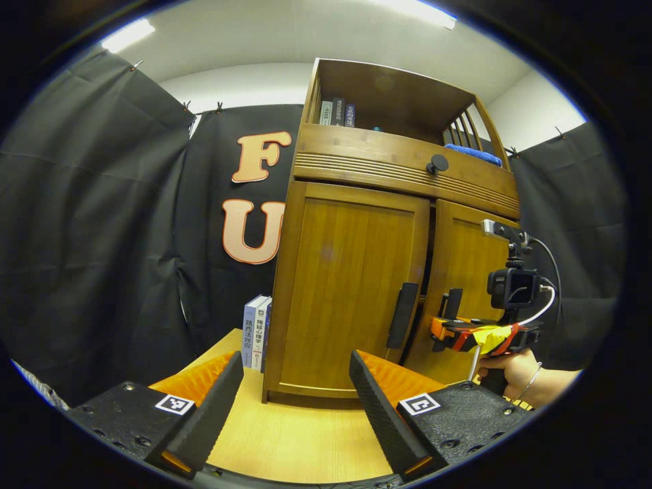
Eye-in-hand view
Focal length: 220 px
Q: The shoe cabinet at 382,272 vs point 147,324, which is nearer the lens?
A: the shoe cabinet at 382,272
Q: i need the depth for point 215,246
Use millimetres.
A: about 910 millimetres
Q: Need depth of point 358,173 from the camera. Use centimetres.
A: about 38.7 centimetres
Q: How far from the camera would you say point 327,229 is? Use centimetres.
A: about 38.4 centimetres
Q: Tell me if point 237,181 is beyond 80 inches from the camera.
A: no
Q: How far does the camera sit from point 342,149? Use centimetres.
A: about 39.1 centimetres
